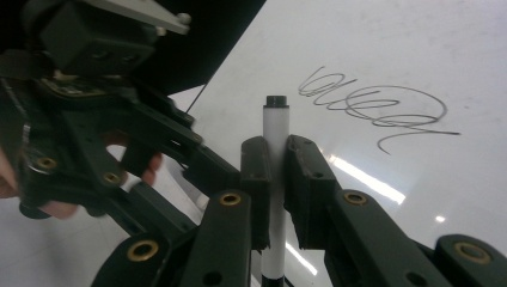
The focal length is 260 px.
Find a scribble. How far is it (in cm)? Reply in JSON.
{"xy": [368, 104], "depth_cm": 22.2}
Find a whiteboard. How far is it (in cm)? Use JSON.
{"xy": [386, 68], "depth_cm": 22.6}
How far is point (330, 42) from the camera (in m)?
0.270
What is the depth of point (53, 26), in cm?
11.2
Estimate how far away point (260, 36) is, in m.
0.336
